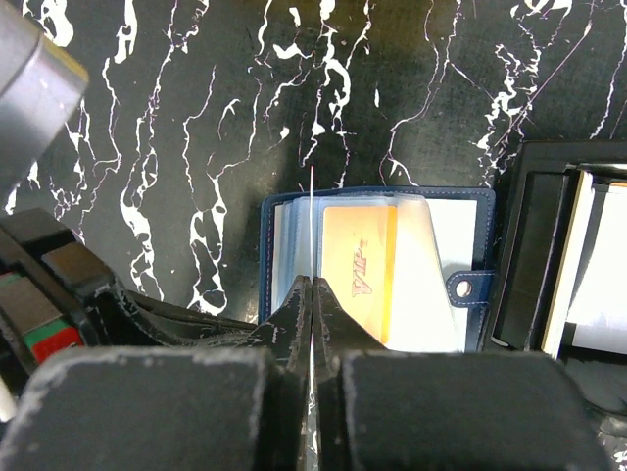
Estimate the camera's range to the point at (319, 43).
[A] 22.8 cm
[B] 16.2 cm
[A]
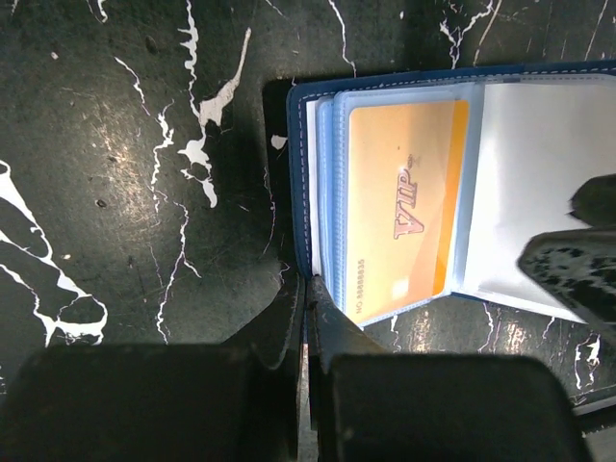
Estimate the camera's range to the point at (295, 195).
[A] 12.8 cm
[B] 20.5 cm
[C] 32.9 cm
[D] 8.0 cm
[A]
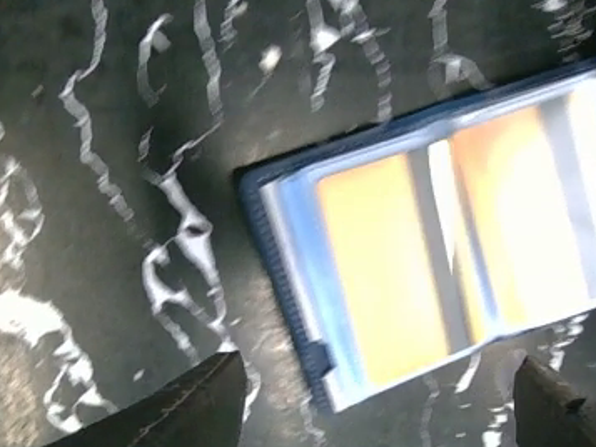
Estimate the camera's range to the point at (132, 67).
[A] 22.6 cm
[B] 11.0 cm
[A]
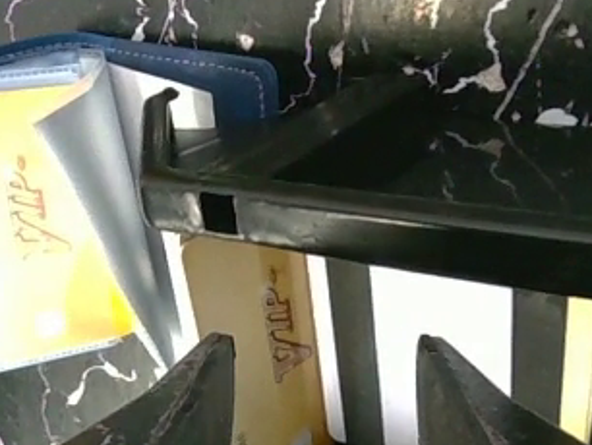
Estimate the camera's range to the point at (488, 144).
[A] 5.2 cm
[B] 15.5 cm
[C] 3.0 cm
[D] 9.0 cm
[B]
